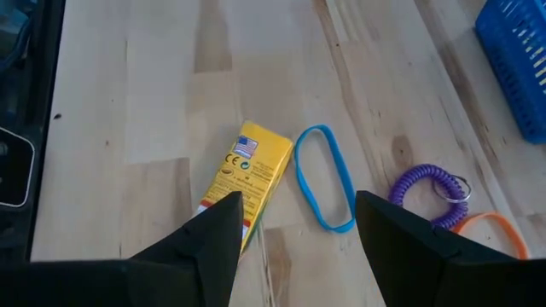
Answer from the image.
(1) Quick one: depth of point (525,240)? Tell me briefly.
Solution: Roughly 18.7cm.
(2) Quick one: depth of the yellow cardboard box at (243,174)? Tell me briefly.
Solution: Roughly 17.6cm.
(3) Quick one: depth of point (397,59)? Tell me briefly.
Solution: Roughly 23.8cm.
